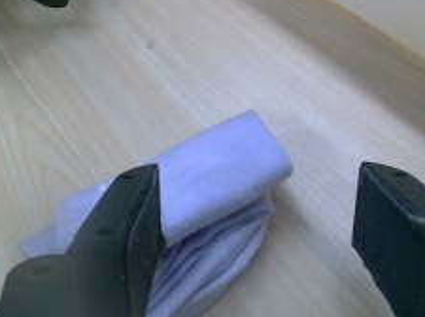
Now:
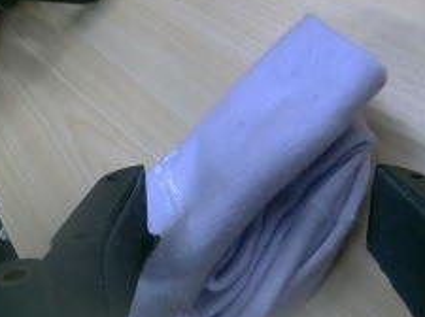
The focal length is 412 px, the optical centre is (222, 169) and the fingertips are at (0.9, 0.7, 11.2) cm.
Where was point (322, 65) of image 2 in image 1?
[252, 150]
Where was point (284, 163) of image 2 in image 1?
[208, 210]
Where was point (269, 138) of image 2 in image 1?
[203, 190]
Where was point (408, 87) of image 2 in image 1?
[305, 179]
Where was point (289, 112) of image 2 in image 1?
[222, 175]
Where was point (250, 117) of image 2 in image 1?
[192, 170]
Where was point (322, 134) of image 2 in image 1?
[240, 198]
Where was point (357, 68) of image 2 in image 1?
[275, 161]
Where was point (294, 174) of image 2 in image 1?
[213, 220]
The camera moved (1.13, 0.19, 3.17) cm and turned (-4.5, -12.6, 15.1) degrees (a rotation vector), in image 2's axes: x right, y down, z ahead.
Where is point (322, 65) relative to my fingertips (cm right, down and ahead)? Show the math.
Same point in image 1: (252, 150)
Lens distortion: small
Corrected for the turn = (252, 150) rotated by (4.5, 12.6, -15.1) degrees = (335, 96)
Disparity in y = 96 − 65 = 31 px
Pixels from centre = 96 − 169 = -73 px
Depth = (focal length × move down − pixels from centre × move ahead) / disparity = (412 × 0.19 − (-73) × 3.17) / 31 = (78.28 − (-231.41)) / 31 = 309.69 / 31 = 10.0 cm
Right of the camera = (x − centre x) × depth / focal length = (322 − 222) × 10.0 / 412 = 2.4 cm
Down from the camera = (y − centre y) × depth / focal length = (65 − 169) × 10.0 / 412 = -2.5 cm
From the fingertips = (right, down, depth) − fingertips = (2.4, -2.5, 10.0) − (0.9, 0.7, 11.2) = (1.5, -3.2, -1.2) cm
Between the fingers? no
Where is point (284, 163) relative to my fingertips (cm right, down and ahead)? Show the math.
Same point in image 1: (208, 210)
Lens distortion: small
Corrected for the turn = (208, 210) rotated by (4.5, 12.6, -15.1) degrees = (305, 168)
Disparity in x = 305 − 284 = 21 px
Pixels from centre = 305 − 222 = 83 px
Depth = (focal length × move right − pixels from centre × move ahead) / disparity = (412 × 1.13 − 83 × 3.17) / 21 = (465.56 − 263.11) / 21 = 202.45 / 21 = 9.6 cm
Right of the camera = (x − centre x) × depth / focal length = (284 − 222) × 9.6 / 412 = 1.4 cm
Down from the camera = (y − centre y) × depth / focal length = (163 − 169) × 9.6 / 412 = -0.1 cm
From the fingertips = (right, down, depth) − fingertips = (1.4, -0.1, 9.6) − (0.9, 0.7, 11.2) = (0.5, -0.8, -1.6) cm
Between the fingers? maybe
